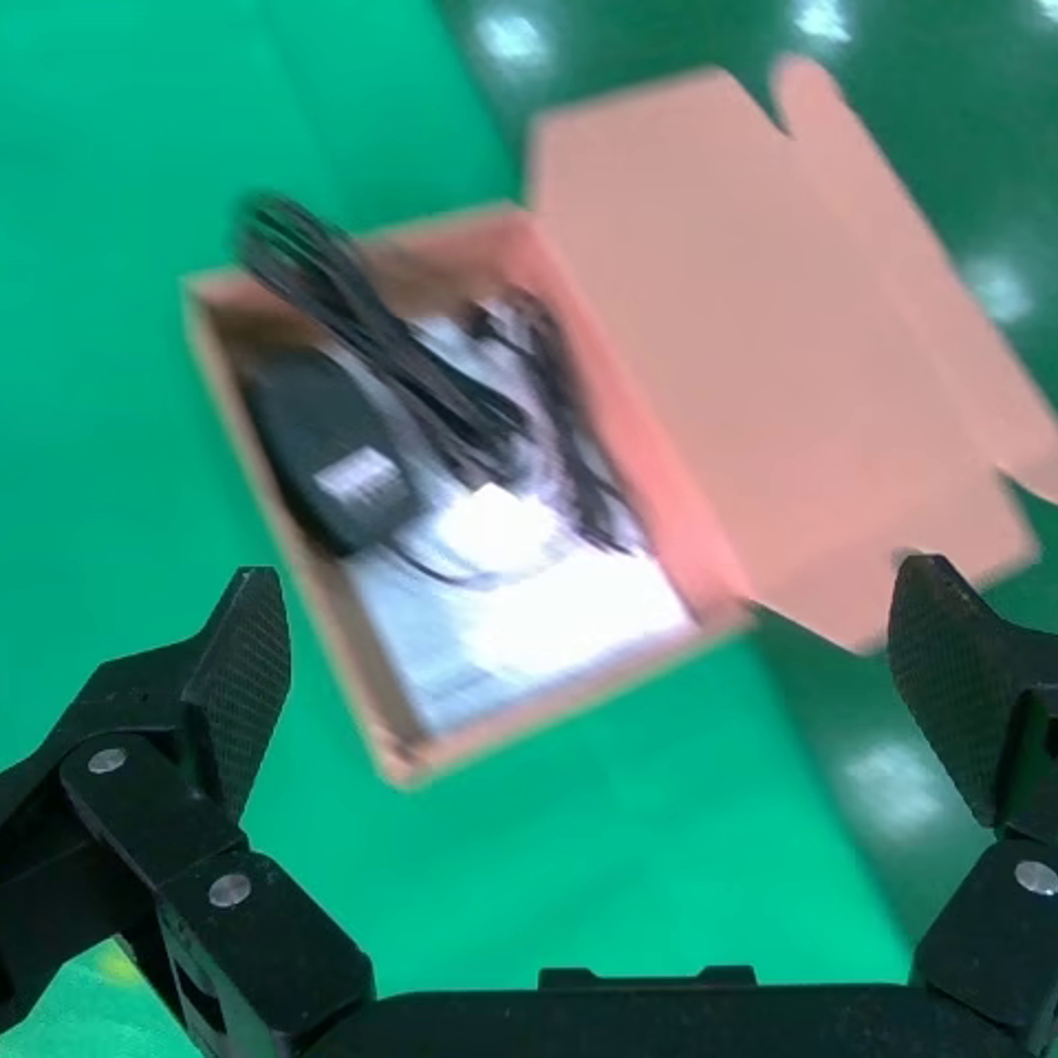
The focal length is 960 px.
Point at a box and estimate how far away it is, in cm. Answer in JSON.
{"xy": [821, 417], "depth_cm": 51.1}
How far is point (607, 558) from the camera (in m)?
0.50
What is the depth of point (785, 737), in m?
0.51
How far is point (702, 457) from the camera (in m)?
0.48
